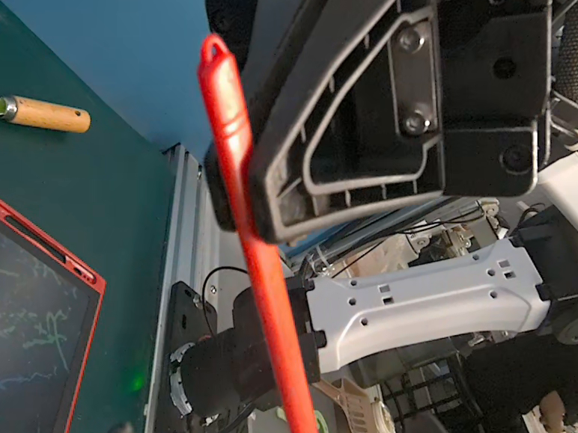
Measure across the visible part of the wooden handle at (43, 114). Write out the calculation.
True size ≈ 7.7 cm
Edge pixels: (6, 108), (90, 123)
Size in the image = √((90 − 6)² + (123 − 108)²) = 85 px
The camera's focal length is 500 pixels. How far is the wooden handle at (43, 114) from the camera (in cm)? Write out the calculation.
Depth = focal length × true size ÷ size in the image = 500 × 7.7 ÷ 85 = 45.3 cm
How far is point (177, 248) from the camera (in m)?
0.565
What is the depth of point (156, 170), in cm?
60.5
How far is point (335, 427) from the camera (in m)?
0.706
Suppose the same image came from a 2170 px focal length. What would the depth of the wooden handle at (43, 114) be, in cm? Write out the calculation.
Depth = focal length × true size ÷ size in the image = 2170 × 7.7 ÷ 85 = 196.6 cm
